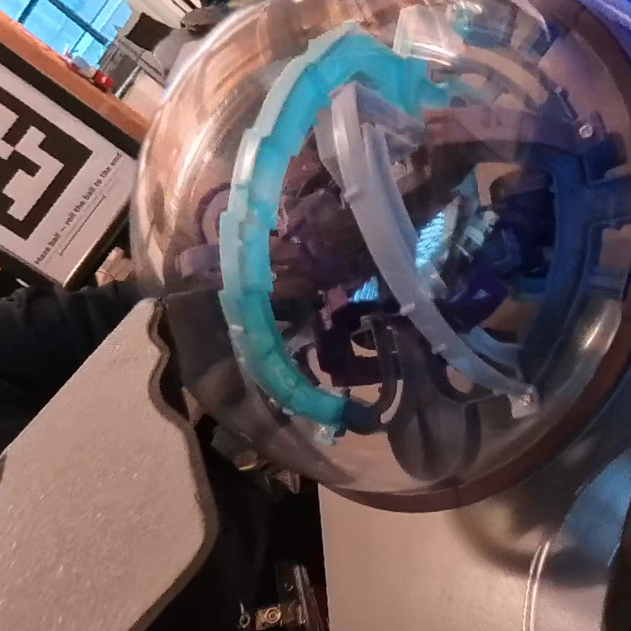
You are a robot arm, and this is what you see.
Is distance camera to the spot at pixel <342, 74> smaller than 0.09 metres?
Answer:
nope
Is distance camera to the spot at pixel <30, 321> smaller than 1 metre?
Answer:
yep
Is distance camera to the spot at pixel <238, 127> smaller than 0.06 metres?
Answer:
nope
Is distance camera to the spot at pixel <58, 481> smaller than 0.05 metres?
Answer:
nope
